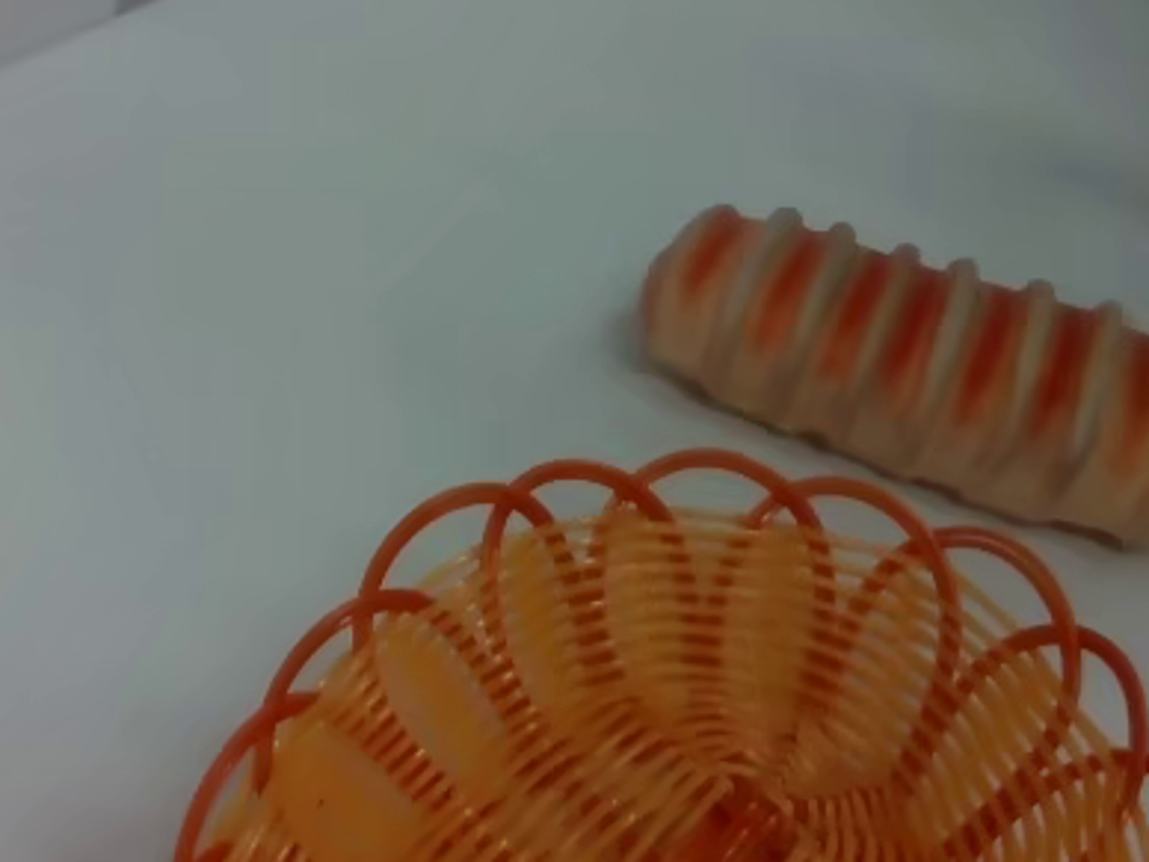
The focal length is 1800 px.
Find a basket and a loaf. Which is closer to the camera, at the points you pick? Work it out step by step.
Basket: at (676, 839), depth ~ 30.9 cm
Loaf: at (1020, 401), depth ~ 39.3 cm
Compare the depths: 30.9 < 39.3
Answer: basket
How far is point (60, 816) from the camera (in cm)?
31.0
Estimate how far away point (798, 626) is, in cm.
33.5
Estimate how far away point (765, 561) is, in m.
0.335
